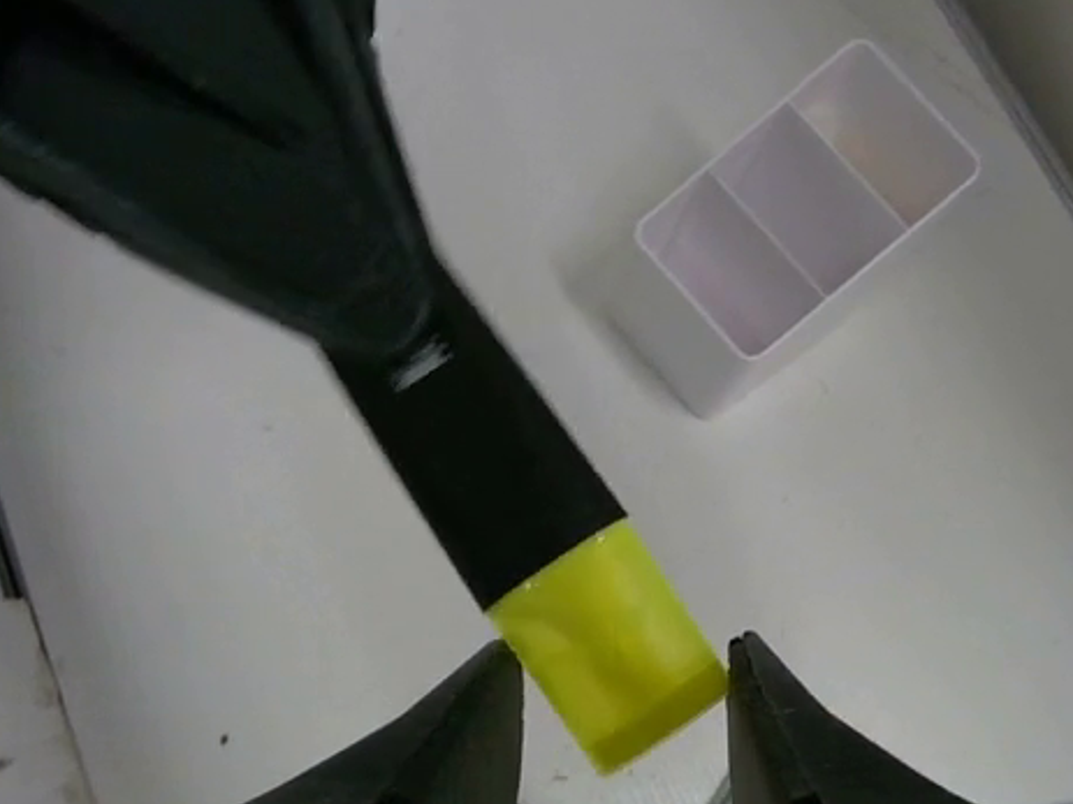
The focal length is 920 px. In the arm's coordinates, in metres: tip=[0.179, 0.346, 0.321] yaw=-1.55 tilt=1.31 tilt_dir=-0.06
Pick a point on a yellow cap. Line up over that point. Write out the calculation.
Yellow cap: pixel (596, 626)
Going straight down, the gripper lands at: (623, 653)
Gap right in the image ≈ -0.007 m
Gap up in the image ≈ 0.000 m
Image right, in the arm's axes = (cos(yaw), sin(yaw)) = (cos(-1.55), sin(-1.55)) = (0.021, -1.000)
Image up, in the arm's axes = (-sin(yaw), cos(yaw)) = (1.000, 0.021)
Move = gap right × image right + gap up × image up = -0.007 × (0.021, -1.000) + 0.000 × (1.000, 0.021) = (0.000, 0.007) m
Goal = tip + move = (0.179, 0.346) + (0.000, 0.007) = (0.179, 0.353) m
Distance to move = √(0.000² + 0.007²) = 0.007 m
Lined up already (within 0.02 m)? 0.007 < 0.02, so yes
